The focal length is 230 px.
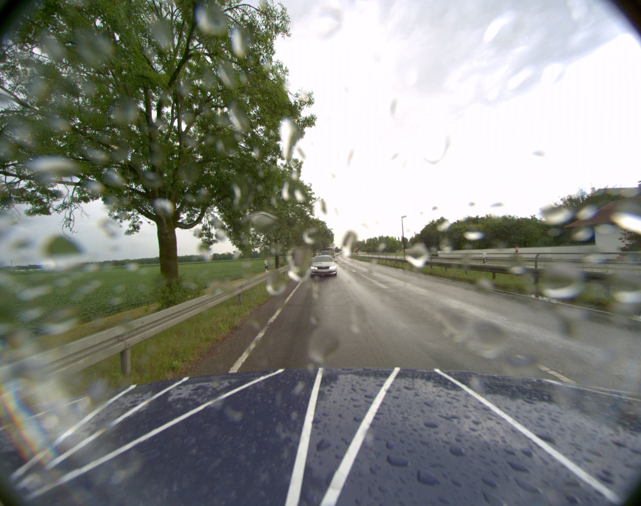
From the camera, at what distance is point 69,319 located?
10.9m

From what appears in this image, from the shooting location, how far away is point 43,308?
14.5m

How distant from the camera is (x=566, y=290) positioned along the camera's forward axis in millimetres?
7534

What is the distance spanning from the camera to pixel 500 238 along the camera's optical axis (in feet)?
78.5

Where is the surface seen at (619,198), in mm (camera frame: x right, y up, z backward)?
(25789, 4943, -19506)

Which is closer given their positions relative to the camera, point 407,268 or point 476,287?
point 476,287

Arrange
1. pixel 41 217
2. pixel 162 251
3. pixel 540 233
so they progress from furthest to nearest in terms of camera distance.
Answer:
pixel 540 233 > pixel 41 217 > pixel 162 251

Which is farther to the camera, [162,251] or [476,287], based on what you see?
[476,287]

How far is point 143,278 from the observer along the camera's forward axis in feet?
136

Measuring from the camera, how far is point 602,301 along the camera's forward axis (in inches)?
236

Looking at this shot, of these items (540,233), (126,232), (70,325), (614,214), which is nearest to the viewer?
(70,325)

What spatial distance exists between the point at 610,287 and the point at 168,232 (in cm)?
1354

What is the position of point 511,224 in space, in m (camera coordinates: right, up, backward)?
(19.44, 3.12, -23.02)

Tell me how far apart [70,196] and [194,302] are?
632cm

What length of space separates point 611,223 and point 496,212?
12770 mm

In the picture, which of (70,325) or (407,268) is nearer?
(70,325)

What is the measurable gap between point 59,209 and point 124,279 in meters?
43.0

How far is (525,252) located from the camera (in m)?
21.4

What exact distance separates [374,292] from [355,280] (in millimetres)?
4076

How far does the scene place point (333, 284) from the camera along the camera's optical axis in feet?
39.2

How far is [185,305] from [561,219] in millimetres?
35633

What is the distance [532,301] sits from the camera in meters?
7.46

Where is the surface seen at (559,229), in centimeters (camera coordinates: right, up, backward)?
(2326, 253, -2206)
